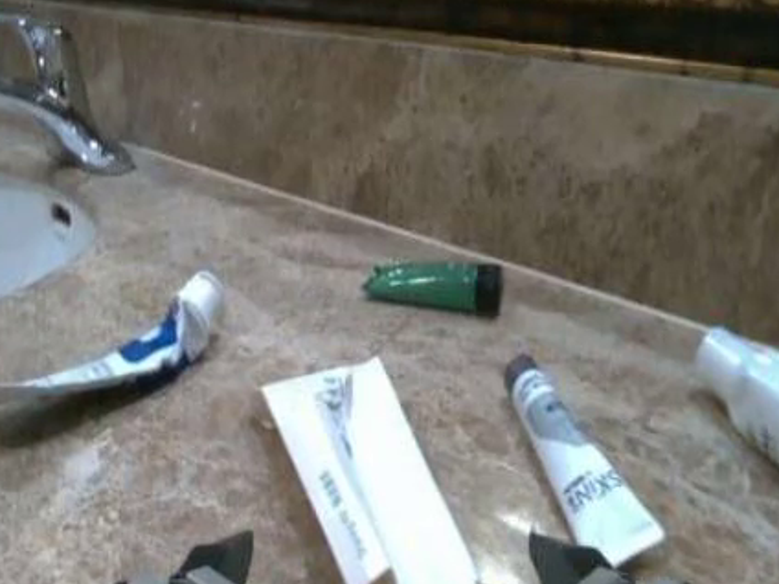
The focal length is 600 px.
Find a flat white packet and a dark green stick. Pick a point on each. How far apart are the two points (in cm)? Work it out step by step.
Flat white packet: pixel (366, 485), depth ≈ 27.3 cm
Dark green stick: pixel (432, 287), depth ≈ 43.1 cm
Difference across the image ≈ 9.6 cm
Depth difference = 43.1 − 27.3 = 15.8 cm
Distance = √(difference across the image² + depth difference²) = √(9.6² + 15.8²) = 18.5 cm
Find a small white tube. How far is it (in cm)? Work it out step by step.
Pixel: (575, 478)
Opposite edges: (505, 384), (635, 555)
Apparent size = √((635 − 505)² + (555 − 384)²) = 215 px
Physical size ≈ 10.7 cm
Distance from the camera = focal length × physical size / apparent size = 600 × 10.7 / 215 = 29.9 cm
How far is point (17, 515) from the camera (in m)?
0.276
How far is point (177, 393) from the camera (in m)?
0.352
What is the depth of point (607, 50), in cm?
41.1
